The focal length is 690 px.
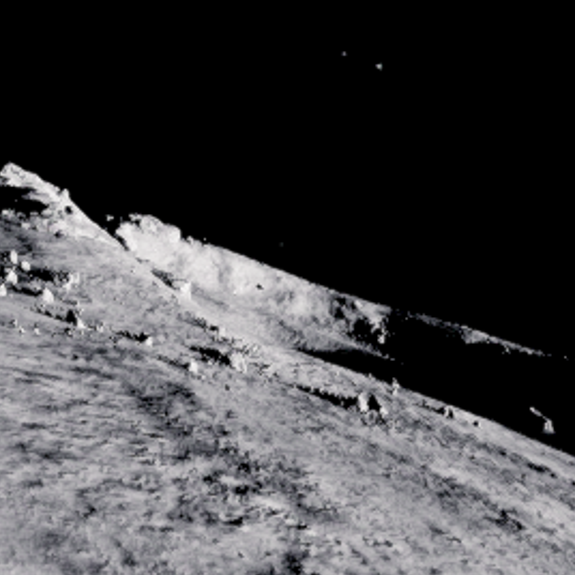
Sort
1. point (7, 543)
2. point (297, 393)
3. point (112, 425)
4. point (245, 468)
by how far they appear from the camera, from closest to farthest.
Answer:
point (7, 543) → point (112, 425) → point (245, 468) → point (297, 393)

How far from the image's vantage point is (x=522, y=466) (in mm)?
62944

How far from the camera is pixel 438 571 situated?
1948cm

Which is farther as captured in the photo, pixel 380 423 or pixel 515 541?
pixel 380 423

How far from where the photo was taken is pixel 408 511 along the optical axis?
26.3 m

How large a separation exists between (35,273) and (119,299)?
372 inches

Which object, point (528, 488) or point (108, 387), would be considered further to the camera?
point (528, 488)

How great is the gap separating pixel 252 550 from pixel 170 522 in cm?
169

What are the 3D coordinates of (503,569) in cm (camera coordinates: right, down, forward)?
(568, 763, 2288)

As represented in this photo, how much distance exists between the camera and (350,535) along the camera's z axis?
1946 cm

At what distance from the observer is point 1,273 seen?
6429 cm

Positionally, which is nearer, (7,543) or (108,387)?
(7,543)

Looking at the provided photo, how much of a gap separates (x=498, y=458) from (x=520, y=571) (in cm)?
4132

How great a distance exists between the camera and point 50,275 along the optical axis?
71.0m

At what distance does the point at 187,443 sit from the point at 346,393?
164 feet

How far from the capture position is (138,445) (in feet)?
64.0

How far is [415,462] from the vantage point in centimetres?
4241

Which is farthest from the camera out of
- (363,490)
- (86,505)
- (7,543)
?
(363,490)

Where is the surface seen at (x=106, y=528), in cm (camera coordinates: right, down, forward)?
(-310, 388, 1186)

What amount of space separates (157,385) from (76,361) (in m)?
4.33

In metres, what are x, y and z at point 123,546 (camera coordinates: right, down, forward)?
(-2.70, 3.97, 11.45)

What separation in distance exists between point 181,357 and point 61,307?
11808mm

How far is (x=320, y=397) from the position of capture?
202 feet
